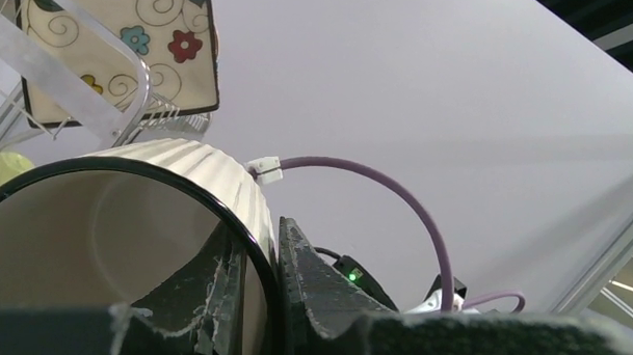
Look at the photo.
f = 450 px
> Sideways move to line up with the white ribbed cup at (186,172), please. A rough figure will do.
2 cm to the left
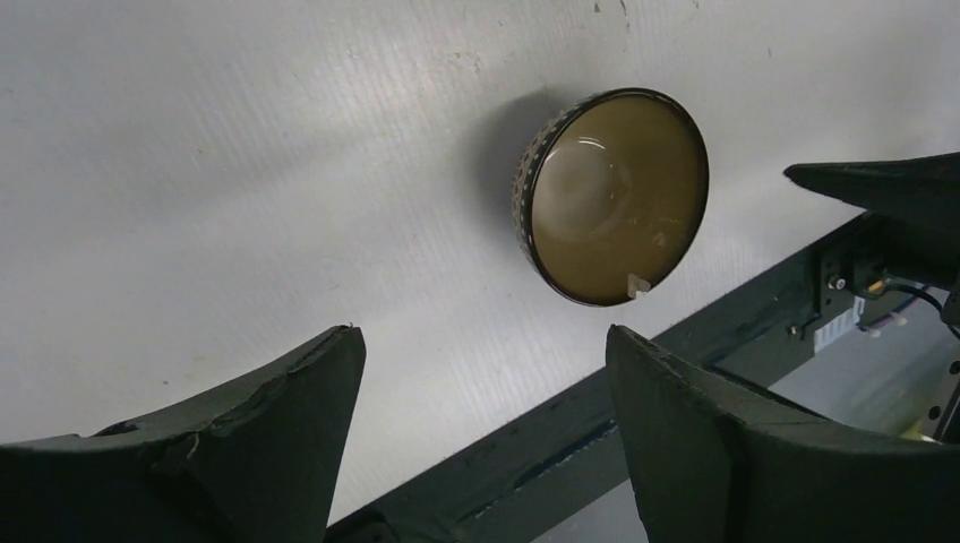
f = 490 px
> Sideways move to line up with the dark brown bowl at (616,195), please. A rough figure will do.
8 cm to the right
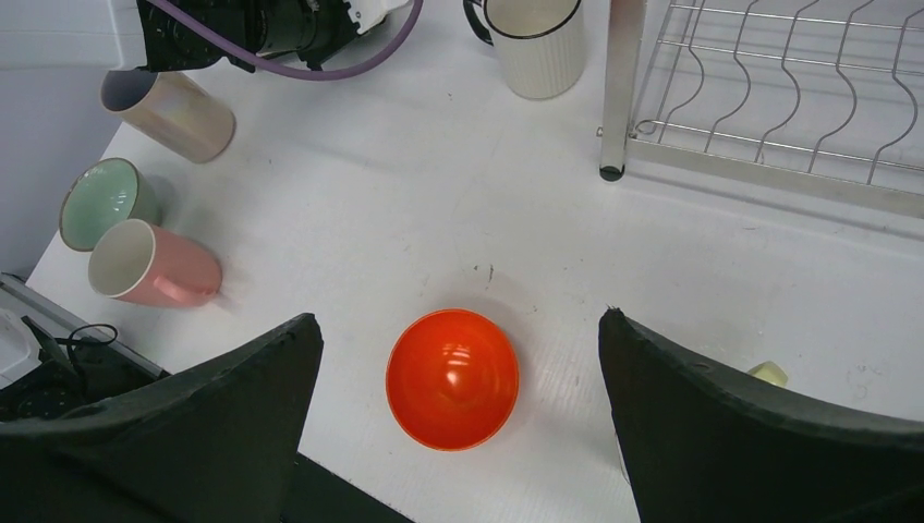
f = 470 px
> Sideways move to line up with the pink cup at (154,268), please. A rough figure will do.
30 cm to the left
